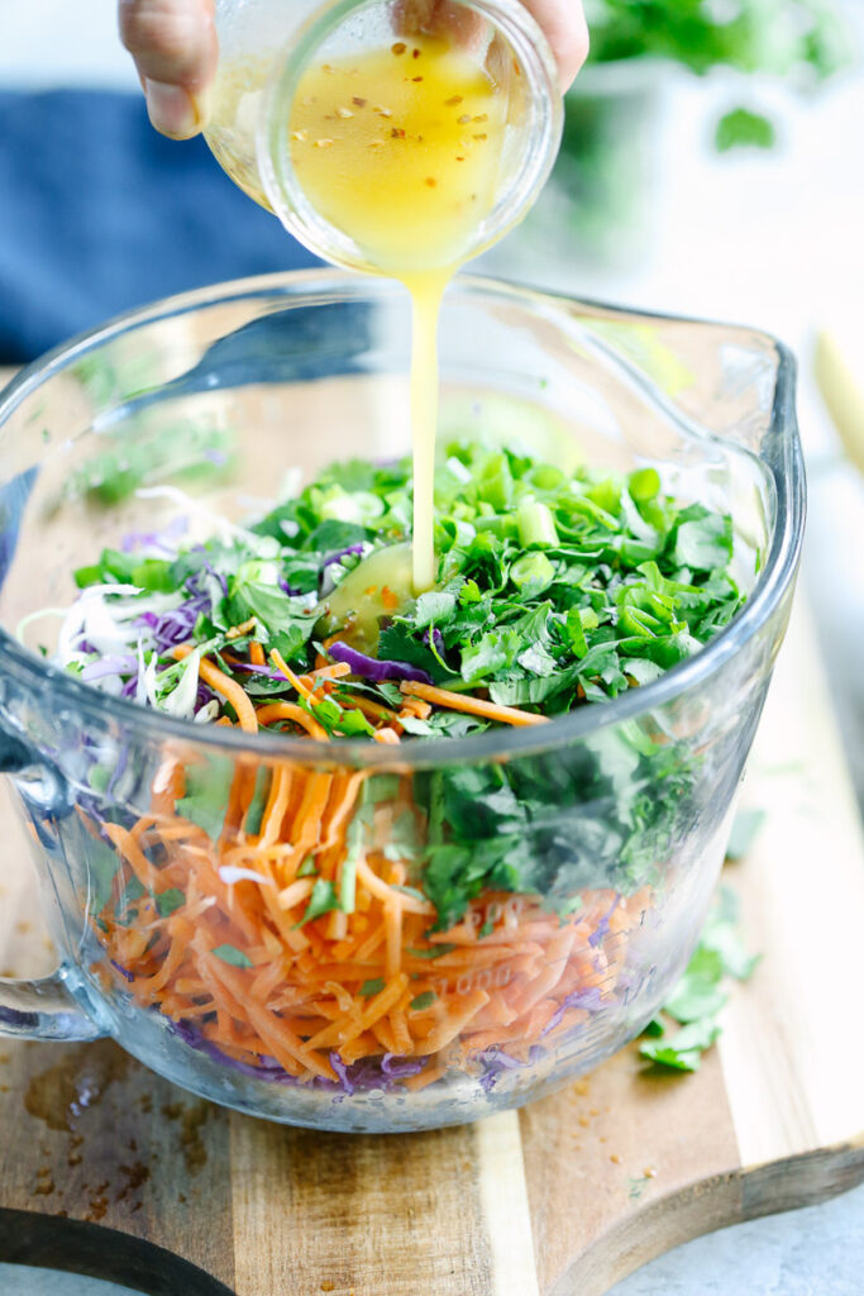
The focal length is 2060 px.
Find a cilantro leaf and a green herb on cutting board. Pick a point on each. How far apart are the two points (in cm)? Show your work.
Cilantro leaf: pixel (208, 794), depth ≈ 48.1 cm
Green herb on cutting board: pixel (700, 991), depth ≈ 59.9 cm
Offset in the image plane ≈ 14.6 cm
Depth offset = 59.9 - 48.1 = 11.8 cm
Total distance = sqrt(offset in the image plane^2 + depth offset^2) = sqrt(14.6^2 + 11.8^2) = 18.8 cm
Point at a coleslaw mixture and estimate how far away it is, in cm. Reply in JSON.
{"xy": [392, 852], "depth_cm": 47.7}
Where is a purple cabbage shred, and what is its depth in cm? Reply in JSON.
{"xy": [376, 665], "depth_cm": 54.0}
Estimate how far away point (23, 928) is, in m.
0.622
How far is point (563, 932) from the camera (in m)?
0.497
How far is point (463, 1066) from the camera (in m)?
0.519
